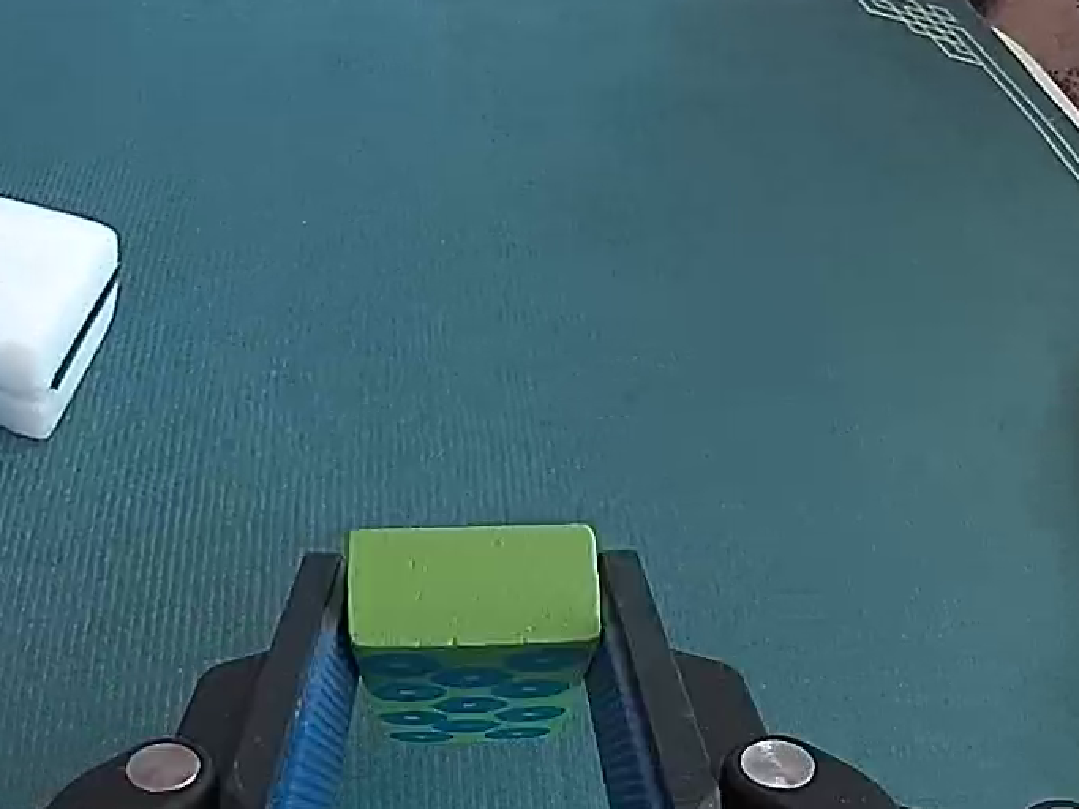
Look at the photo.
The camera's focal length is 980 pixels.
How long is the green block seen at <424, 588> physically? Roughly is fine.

3 cm

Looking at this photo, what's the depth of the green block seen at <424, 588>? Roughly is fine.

11 cm

